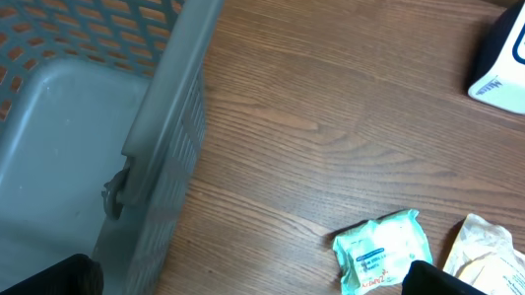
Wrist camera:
The side of the gripper that the packet at 378,248 is on is the right.
The side of the gripper that the grey basket at 67,80 is on is the left.
Ignoring sideways offset, the packet at 378,248 is ahead of the fingertips along the gripper's pointing direction by 21.5 cm.
